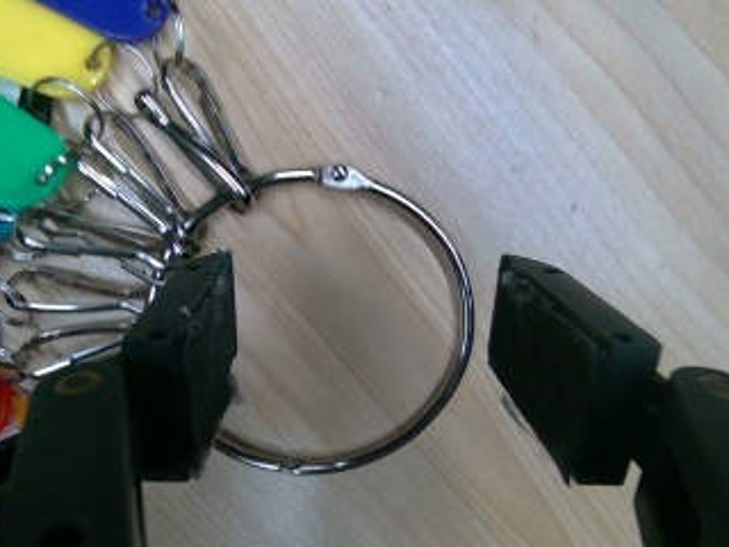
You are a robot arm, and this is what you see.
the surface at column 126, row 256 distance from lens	12.7 centimeters
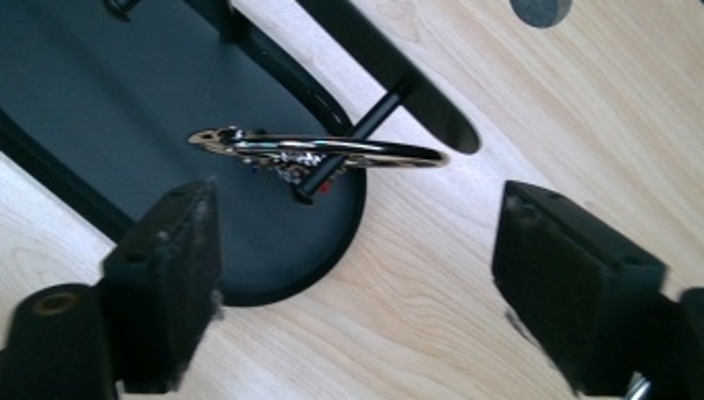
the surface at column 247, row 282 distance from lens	30.4 centimeters
